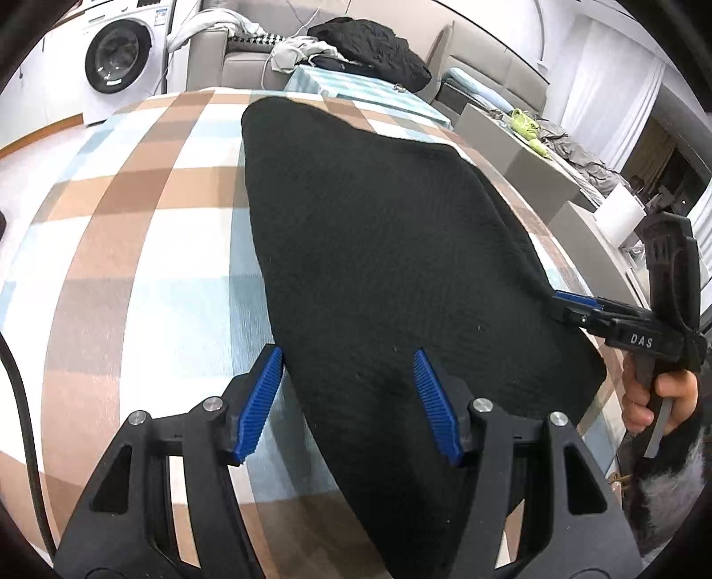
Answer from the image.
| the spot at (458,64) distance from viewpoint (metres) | 2.081 |
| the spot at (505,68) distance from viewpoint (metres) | 2.148 |
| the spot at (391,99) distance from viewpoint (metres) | 1.039 |
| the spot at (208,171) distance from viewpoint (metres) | 0.239 |
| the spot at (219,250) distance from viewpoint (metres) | 0.183 |
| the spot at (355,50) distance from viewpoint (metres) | 1.310 |
